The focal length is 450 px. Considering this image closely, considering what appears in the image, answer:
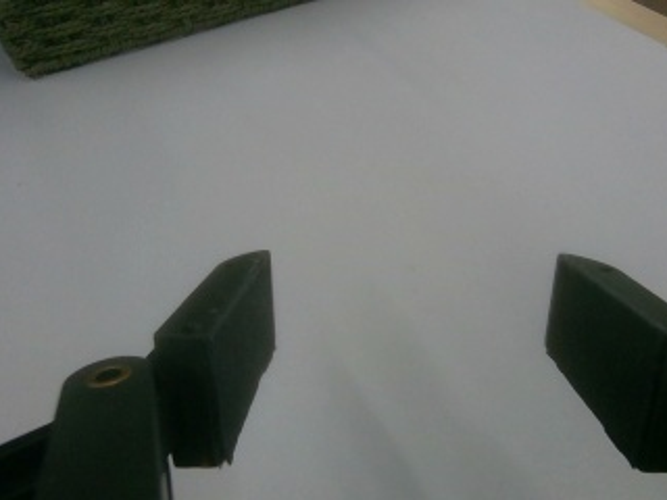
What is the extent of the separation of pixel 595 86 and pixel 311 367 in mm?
282

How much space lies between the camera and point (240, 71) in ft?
1.064

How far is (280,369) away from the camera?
192 millimetres

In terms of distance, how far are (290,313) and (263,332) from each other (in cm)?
11.8

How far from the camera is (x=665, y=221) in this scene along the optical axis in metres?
0.232

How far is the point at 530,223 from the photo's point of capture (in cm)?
23.4

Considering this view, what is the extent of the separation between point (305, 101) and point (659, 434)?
27.7cm

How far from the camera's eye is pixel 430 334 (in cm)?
19.8

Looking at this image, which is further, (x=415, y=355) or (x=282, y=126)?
(x=282, y=126)

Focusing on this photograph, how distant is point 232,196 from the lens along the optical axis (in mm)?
252

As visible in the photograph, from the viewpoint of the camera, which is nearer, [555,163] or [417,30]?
[555,163]

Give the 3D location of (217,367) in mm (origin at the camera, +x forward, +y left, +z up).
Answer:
(69, 17, -17)

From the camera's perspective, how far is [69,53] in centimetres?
31.8

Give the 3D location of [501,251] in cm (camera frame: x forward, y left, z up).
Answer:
(22.4, -8.6, -0.1)

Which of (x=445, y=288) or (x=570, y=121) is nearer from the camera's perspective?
(x=445, y=288)

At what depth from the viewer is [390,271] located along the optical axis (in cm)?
21.9

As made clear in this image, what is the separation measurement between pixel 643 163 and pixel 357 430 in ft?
0.763

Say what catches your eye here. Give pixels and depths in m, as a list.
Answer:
- basket (117, 26): 0.323 m
